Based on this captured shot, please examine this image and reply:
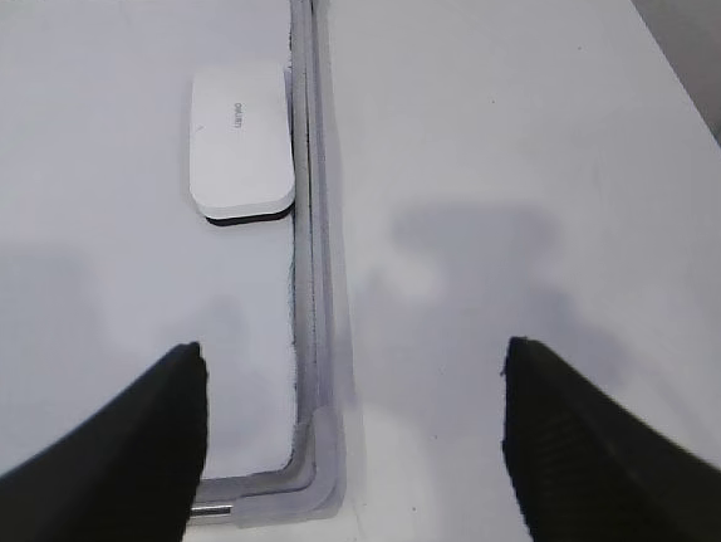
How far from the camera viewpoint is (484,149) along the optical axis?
42.0 cm

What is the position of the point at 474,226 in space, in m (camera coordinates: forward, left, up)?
(0.382, -0.071, 0.027)

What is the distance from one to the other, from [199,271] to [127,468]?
11.15 inches

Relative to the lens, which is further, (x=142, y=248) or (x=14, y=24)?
(x=14, y=24)

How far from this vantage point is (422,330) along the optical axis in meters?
0.343

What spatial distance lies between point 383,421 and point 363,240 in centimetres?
11.4

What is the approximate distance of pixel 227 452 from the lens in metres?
0.296

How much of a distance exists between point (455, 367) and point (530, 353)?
224 mm

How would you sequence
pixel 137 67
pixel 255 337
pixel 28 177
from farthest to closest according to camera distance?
pixel 137 67 > pixel 28 177 > pixel 255 337

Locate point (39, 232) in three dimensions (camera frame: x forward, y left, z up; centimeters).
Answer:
(37.5, 19.4, 2.4)

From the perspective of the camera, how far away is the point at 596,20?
0.499m

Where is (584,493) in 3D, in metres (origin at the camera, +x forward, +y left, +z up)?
(0.087, -0.031, -0.031)

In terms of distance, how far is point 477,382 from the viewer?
12.82 inches

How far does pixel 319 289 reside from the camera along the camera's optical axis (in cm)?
34.4

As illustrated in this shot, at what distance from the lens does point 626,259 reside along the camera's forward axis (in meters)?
0.367

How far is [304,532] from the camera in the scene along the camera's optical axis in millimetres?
286

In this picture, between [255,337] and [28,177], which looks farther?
[28,177]

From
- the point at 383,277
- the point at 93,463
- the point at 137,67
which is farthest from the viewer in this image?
the point at 137,67

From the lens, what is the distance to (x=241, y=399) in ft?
1.019

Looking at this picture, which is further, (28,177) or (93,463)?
(28,177)

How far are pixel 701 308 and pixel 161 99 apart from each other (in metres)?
0.376

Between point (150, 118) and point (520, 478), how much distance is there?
0.391 metres

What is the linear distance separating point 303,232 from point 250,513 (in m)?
0.161
